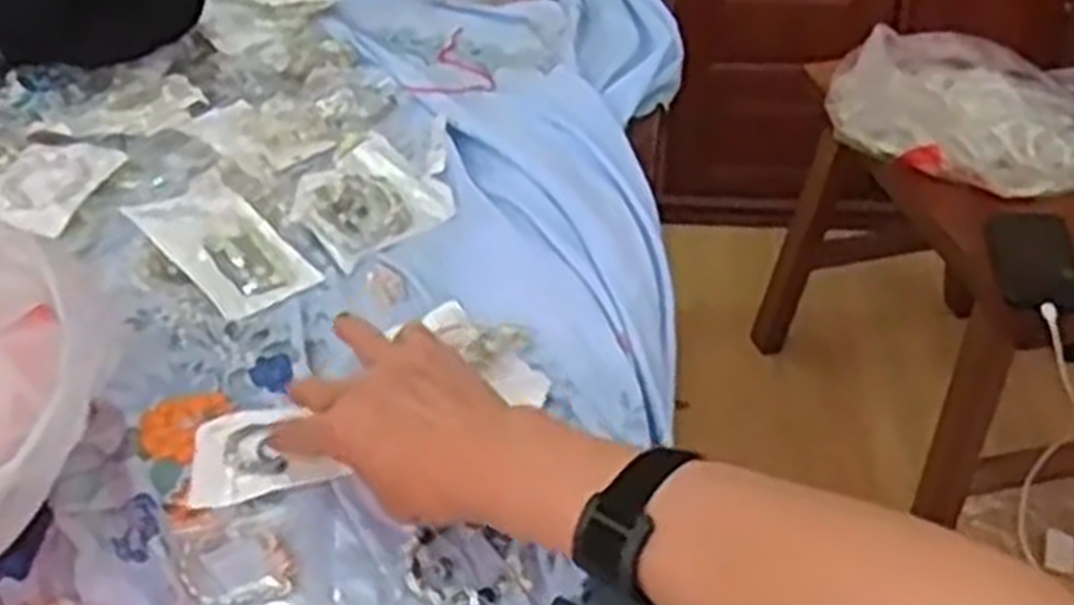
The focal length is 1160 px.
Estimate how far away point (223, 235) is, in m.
0.780
